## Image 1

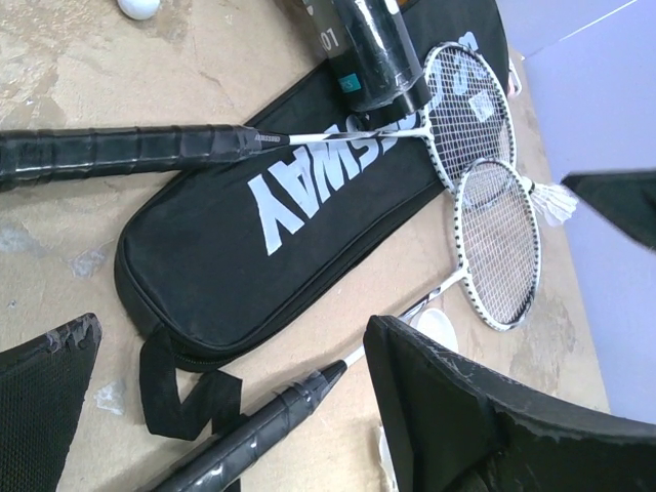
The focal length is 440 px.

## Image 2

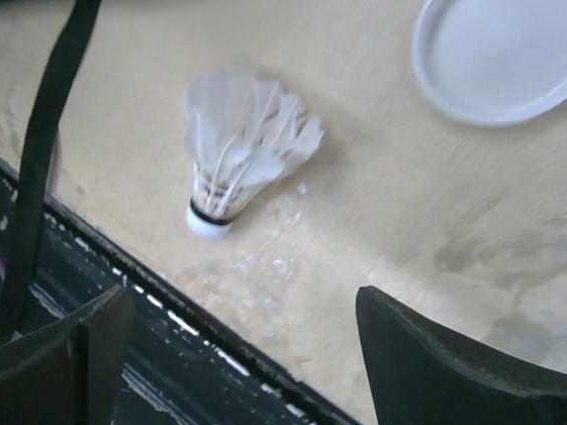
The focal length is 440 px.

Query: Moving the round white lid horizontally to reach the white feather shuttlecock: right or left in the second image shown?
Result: Left
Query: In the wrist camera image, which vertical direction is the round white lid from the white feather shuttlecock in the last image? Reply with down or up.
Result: Up
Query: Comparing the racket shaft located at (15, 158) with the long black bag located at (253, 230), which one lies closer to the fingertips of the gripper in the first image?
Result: The racket shaft
